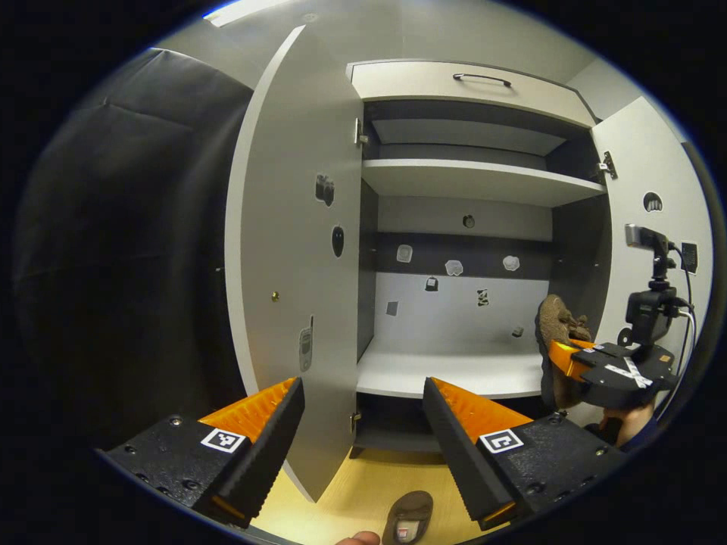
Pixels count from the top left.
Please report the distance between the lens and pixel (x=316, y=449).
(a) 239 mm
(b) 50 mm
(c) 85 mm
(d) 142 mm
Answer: (a) 239 mm
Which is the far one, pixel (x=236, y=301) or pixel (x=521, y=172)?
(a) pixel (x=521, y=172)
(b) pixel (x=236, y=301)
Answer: (a) pixel (x=521, y=172)
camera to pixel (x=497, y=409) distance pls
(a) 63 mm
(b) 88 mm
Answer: (b) 88 mm
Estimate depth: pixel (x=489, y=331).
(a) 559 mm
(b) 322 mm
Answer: (a) 559 mm
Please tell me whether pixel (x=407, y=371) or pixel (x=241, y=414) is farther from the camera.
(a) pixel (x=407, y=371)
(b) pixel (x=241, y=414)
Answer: (a) pixel (x=407, y=371)
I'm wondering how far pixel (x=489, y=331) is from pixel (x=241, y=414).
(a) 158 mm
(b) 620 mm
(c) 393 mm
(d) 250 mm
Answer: (b) 620 mm
